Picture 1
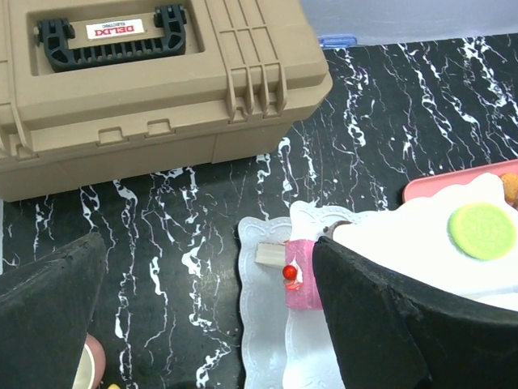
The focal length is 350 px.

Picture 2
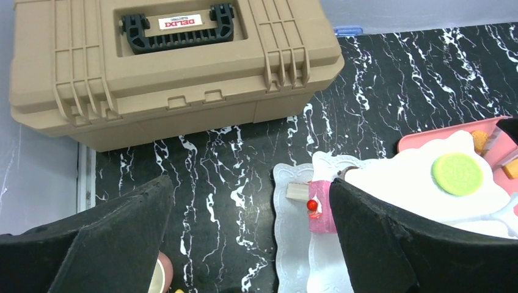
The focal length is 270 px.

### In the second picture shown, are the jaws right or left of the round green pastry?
left

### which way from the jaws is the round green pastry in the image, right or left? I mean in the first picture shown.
right

